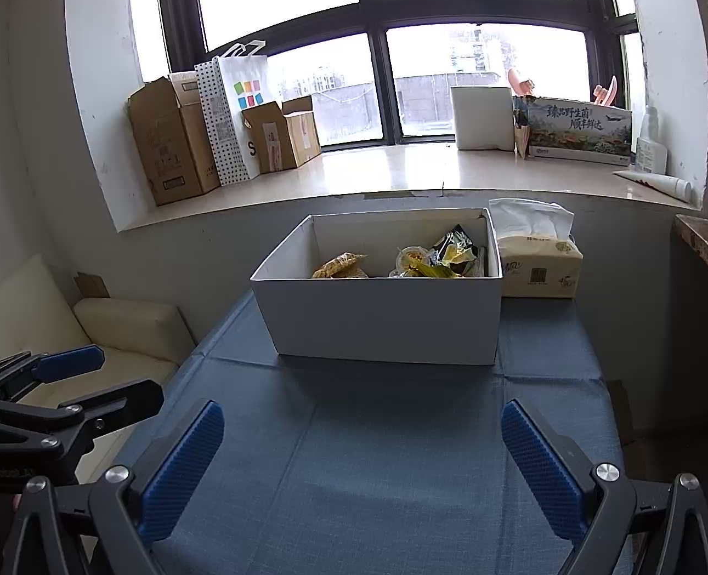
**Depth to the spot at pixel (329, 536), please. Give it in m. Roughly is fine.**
0.23 m

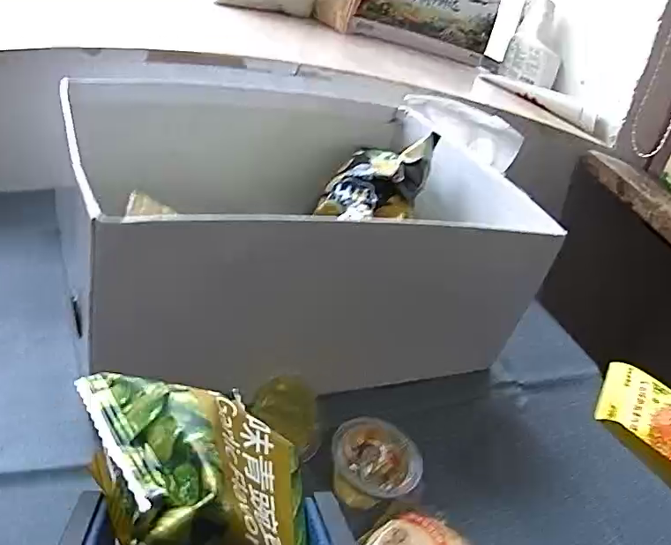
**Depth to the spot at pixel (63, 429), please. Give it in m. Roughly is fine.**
0.24 m

